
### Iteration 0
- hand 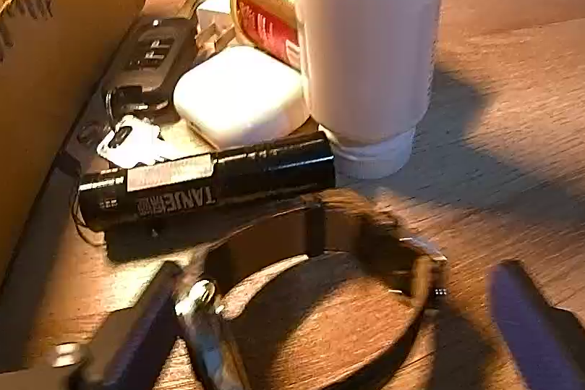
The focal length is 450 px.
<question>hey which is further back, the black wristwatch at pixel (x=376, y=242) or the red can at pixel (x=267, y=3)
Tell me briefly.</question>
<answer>The red can is further away.</answer>
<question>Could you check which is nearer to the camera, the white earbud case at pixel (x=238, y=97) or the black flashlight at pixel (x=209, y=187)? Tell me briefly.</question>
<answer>The black flashlight is in front.</answer>

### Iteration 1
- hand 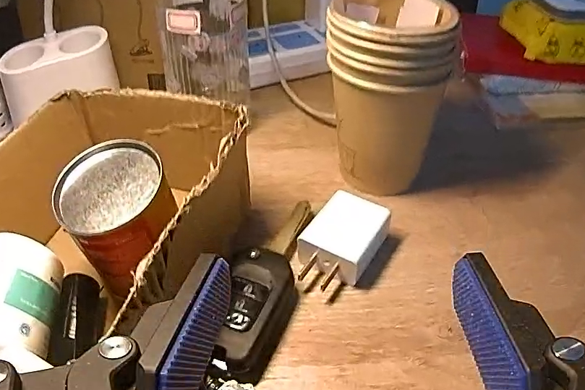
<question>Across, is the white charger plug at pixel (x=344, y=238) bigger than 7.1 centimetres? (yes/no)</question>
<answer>no</answer>
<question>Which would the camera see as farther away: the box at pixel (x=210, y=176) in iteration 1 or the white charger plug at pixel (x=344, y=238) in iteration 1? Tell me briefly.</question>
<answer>My answer is the white charger plug.</answer>
